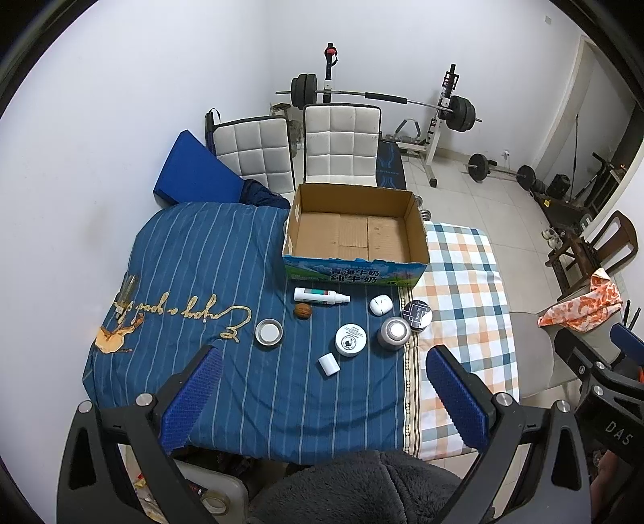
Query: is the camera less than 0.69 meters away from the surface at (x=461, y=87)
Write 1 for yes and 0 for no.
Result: 0
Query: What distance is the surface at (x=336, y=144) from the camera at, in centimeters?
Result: 118.5 centimeters
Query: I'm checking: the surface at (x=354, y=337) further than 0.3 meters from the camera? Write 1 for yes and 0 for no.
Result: 1
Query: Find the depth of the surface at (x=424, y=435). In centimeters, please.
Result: 42.3 centimeters
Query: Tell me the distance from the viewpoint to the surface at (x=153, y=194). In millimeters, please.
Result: 686 millimeters
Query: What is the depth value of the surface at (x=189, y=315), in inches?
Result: 22.3 inches
